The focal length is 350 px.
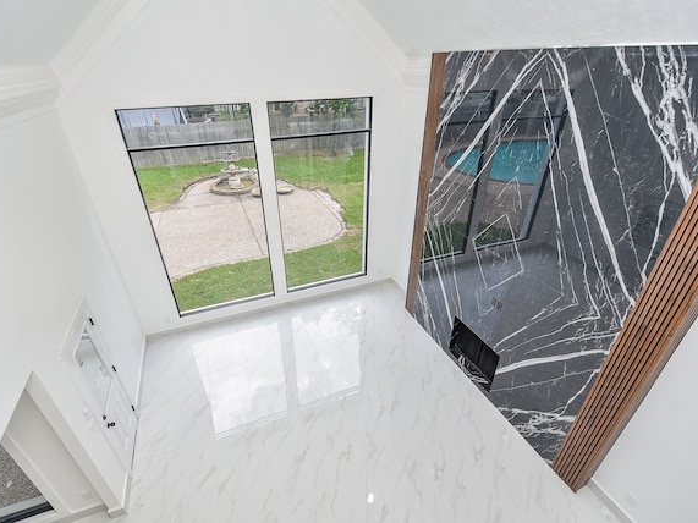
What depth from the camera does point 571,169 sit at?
2.48m

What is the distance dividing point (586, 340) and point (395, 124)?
3.21 meters

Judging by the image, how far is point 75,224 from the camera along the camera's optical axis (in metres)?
2.96

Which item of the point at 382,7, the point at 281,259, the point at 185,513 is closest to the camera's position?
the point at 185,513

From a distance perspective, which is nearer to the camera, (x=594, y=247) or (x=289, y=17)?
(x=594, y=247)

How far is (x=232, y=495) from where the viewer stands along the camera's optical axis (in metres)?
2.97

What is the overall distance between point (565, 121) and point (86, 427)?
4021 millimetres

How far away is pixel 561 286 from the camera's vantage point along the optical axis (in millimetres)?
2753

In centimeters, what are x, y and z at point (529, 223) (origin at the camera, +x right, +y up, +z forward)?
(147, 31, 291)

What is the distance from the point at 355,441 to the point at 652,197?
9.87 ft

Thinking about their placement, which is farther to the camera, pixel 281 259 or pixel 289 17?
pixel 281 259

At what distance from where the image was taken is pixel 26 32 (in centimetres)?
209

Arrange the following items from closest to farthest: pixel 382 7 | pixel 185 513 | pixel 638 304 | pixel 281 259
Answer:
pixel 638 304 → pixel 185 513 → pixel 382 7 → pixel 281 259

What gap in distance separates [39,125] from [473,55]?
3620 millimetres

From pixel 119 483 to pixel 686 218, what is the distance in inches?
171

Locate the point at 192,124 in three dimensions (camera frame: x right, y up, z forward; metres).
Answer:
(-1.68, 1.47, 3.67)

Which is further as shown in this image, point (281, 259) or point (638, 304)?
point (281, 259)

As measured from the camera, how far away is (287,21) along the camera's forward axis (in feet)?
11.6

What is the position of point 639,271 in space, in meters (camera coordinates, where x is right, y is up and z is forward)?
(1.78, -0.06, 2.22)

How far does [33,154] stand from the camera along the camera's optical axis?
246 centimetres

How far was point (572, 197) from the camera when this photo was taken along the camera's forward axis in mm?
2514

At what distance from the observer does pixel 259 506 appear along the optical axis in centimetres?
290

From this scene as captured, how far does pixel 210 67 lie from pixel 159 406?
3583 mm
